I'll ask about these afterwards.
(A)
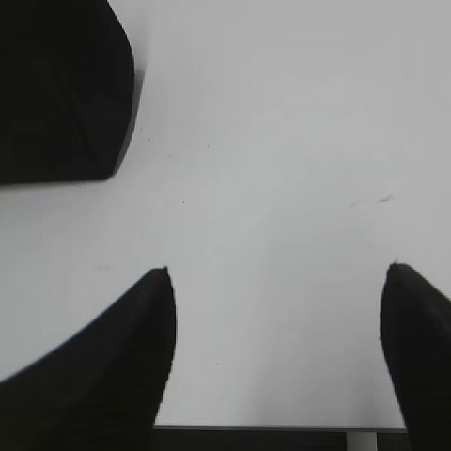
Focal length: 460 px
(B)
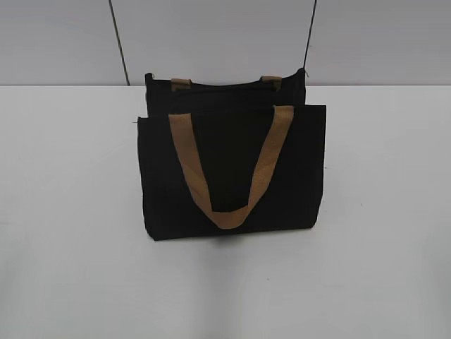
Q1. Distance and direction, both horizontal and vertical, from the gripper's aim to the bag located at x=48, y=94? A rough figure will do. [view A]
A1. 15 centimeters to the left, 1 centimeter up

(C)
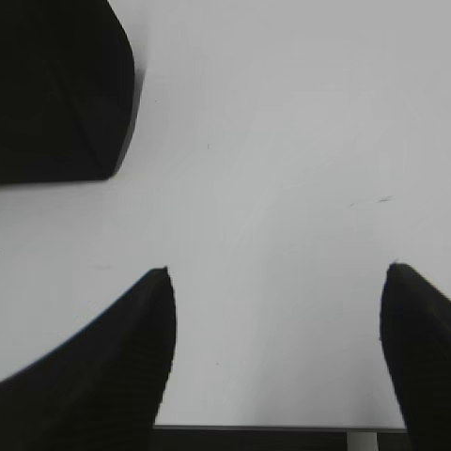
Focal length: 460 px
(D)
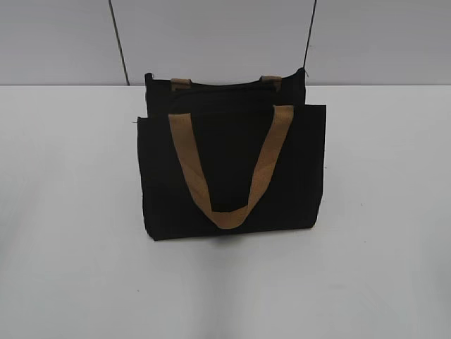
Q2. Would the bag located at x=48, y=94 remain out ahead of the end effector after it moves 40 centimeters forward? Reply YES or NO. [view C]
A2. NO

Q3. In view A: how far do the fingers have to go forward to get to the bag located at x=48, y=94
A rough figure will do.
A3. 22 centimeters

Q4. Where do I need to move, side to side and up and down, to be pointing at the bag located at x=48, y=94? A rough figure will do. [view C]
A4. 15 centimeters to the left, 2 centimeters up

